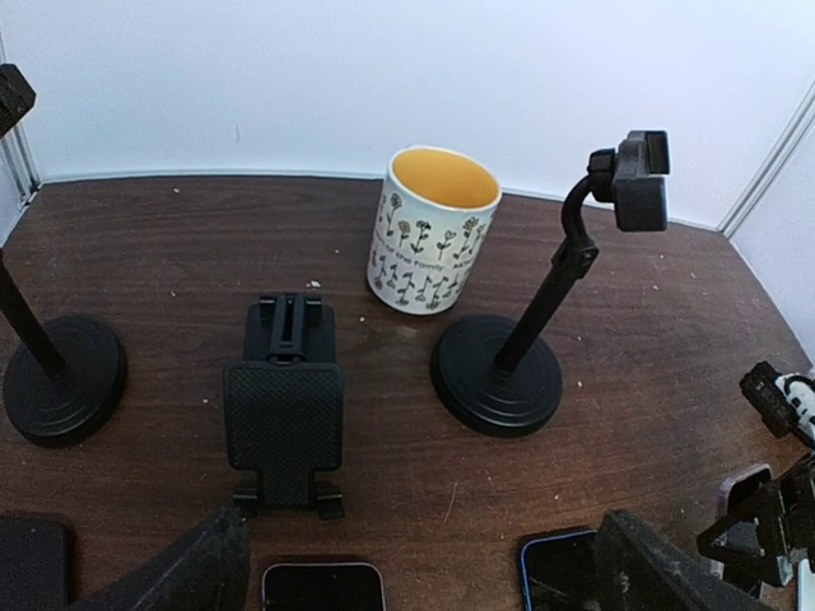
lateral move to align with the black folding stand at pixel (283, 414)	3.1 in to the left.
the black folding stand forward distance from tips along the approach axis	4.8 in.
